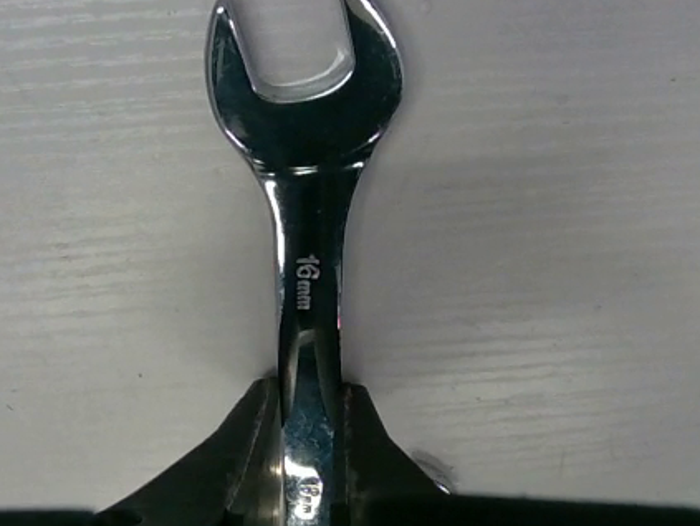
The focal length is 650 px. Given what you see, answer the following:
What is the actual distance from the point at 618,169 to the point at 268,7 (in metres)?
0.067

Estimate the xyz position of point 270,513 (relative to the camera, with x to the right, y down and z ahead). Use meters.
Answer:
(-0.014, 0.045, 0.113)

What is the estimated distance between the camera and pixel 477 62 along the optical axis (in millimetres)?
110

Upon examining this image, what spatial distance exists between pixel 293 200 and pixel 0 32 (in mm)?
55

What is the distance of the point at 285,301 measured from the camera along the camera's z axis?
0.422 feet

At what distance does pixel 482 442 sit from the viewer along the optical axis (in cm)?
15.2

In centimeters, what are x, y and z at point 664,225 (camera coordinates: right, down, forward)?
(6.0, -0.7, 12.5)

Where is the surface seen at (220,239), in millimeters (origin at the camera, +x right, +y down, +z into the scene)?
(-25, -4, 124)

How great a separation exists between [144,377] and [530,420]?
3.50 inches

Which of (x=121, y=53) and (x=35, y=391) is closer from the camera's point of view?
(x=121, y=53)

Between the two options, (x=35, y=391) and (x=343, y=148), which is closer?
(x=343, y=148)

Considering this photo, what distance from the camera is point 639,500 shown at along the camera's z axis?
168 millimetres

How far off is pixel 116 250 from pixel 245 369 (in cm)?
3.8

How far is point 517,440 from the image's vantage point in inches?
5.99

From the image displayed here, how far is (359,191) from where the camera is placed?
0.120m

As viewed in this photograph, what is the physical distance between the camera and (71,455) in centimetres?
15.3

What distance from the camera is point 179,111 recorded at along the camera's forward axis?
0.369 feet

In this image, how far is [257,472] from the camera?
96 mm

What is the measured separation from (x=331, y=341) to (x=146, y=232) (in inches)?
1.68
